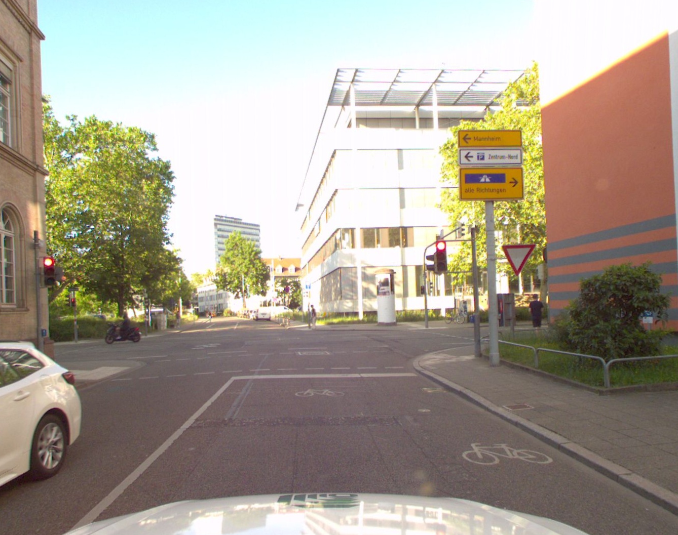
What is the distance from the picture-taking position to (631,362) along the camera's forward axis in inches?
342

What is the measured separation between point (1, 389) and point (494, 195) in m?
10.2

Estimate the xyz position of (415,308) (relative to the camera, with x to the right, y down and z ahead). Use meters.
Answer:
(6.42, 3.54, 42.07)

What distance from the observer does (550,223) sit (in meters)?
17.6

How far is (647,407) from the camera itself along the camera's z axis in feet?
21.7

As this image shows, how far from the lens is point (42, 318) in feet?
45.8

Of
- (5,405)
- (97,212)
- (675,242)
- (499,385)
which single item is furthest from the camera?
(97,212)

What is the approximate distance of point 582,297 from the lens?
9.71 meters

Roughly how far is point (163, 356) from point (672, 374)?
1522 centimetres

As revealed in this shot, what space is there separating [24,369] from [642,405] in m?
7.62

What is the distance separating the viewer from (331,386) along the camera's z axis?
9.54 meters

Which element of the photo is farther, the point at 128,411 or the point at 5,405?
the point at 128,411

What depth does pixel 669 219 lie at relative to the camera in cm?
1262

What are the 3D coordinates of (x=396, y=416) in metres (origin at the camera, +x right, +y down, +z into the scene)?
(0.81, 2.12, 6.97)

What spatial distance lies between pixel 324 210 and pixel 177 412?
5158 centimetres

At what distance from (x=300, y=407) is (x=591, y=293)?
6.08 m

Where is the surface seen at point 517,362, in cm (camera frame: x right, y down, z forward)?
(388, 208, 1083)

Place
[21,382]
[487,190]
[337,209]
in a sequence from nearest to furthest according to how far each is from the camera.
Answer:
[21,382] → [487,190] → [337,209]

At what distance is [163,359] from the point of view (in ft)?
54.5

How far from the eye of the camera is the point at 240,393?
895 cm

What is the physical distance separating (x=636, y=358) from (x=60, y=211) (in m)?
30.4

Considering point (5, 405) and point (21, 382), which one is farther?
point (21, 382)

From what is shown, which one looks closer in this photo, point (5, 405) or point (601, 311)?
point (5, 405)
